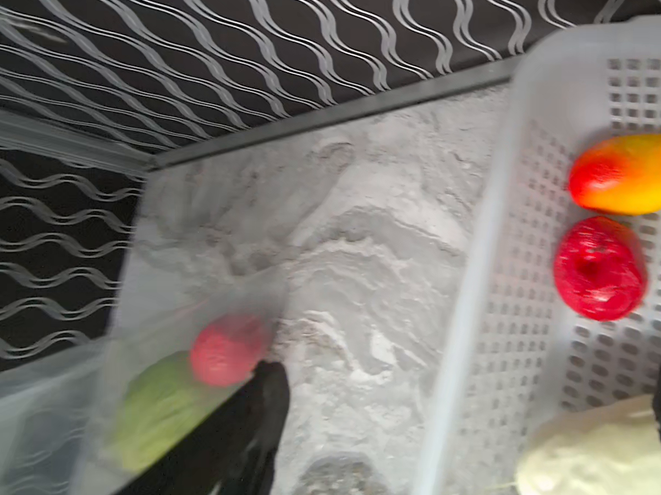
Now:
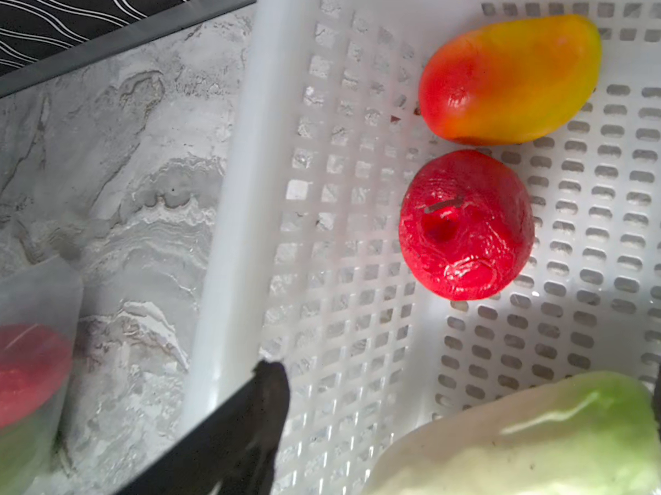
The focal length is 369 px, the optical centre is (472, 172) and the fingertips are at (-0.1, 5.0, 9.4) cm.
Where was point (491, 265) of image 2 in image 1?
[626, 294]
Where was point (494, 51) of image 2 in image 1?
[627, 155]
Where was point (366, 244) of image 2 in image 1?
[532, 274]
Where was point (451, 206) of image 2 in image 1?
[597, 252]
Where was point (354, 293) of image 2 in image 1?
[524, 306]
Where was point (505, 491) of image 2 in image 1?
[636, 454]
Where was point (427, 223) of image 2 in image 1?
[578, 262]
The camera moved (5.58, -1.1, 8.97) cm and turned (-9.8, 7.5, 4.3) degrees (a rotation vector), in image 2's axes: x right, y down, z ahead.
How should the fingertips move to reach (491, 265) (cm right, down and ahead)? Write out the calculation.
Match in image 1: (626, 294)
Lens distortion: small
With the camera's turn undone = (626, 294) rotated by (9.8, -7.5, -4.3) degrees = (573, 214)
Parallax in x = 573 - 491 = 82 px
Pixels from centre = 573 - 472 = 101 px
Depth = (focal length * move right - pixels from centre * move ahead) / parallax = (369 * 5.58 - 101 * 8.97) / 82 = (2059.02 - 905.97) / 82 = 1153.05 / 82 = 14.1 cm
Right of the camera ~ 0.7 cm
Down from the camera ~ 3.3 cm
Offset = (right, down, depth) - fingertips = (0.7, 3.3, 14.1) - (-0.1, 5.0, 9.4) = (0.8, -1.7, 4.7) cm
Would closing now pinch that exact spot? no
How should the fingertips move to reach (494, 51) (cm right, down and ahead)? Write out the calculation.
Match in image 1: (627, 155)
Lens distortion: small
With the camera's turn undone = (627, 155) rotated by (9.8, -7.5, -4.3) degrees = (572, 83)
Parallax in x = 572 - 494 = 78 px
Pixels from centre = 572 - 472 = 100 px
Depth = (focal length * move right - pixels from centre * move ahead) / parallax = (369 * 5.58 - 100 * 8.97) / 78 = (2059.02 - 897) / 78 = 1162.02 / 78 = 14.9 cm
Right of the camera ~ 0.9 cm
Down from the camera ~ -4.6 cm
Offset = (right, down, depth) - fingertips = (0.9, -4.6, 14.9) - (-0.1, 5.0, 9.4) = (1.0, -9.6, 5.5) cm
Would closing now pinch that exact spot? no
